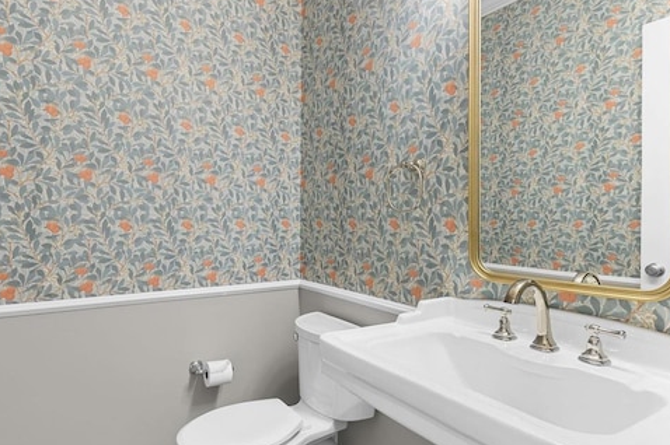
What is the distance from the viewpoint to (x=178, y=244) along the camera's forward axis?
1.89 metres

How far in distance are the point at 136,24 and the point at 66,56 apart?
32 cm

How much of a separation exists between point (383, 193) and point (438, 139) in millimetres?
328

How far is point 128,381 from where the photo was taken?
1.76m

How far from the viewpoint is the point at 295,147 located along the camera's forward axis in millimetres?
2248

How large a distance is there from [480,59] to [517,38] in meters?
0.12

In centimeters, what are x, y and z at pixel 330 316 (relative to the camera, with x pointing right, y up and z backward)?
(-3, -42, -195)

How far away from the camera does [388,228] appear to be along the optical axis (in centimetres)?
175

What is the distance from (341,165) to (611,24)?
3.62ft

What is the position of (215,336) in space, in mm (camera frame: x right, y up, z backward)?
(-560, -531, -1976)

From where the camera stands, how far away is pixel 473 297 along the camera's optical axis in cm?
144

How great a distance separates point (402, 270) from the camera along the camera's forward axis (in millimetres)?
1687

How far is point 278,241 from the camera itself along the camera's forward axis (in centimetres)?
220

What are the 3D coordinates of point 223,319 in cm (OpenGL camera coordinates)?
(-53, -46, -200)

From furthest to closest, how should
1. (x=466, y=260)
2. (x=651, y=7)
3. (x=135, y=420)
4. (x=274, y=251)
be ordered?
(x=274, y=251), (x=135, y=420), (x=466, y=260), (x=651, y=7)

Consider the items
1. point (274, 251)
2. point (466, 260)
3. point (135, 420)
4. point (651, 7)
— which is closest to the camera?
point (651, 7)

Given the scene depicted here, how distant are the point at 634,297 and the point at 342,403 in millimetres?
1084

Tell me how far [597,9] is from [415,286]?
979 mm

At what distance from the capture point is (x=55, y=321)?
5.30 ft

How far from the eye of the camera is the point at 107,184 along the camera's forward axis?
171 centimetres

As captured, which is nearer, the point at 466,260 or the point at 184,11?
the point at 466,260

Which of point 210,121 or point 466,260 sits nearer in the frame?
point 466,260

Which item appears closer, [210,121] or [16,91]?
[16,91]
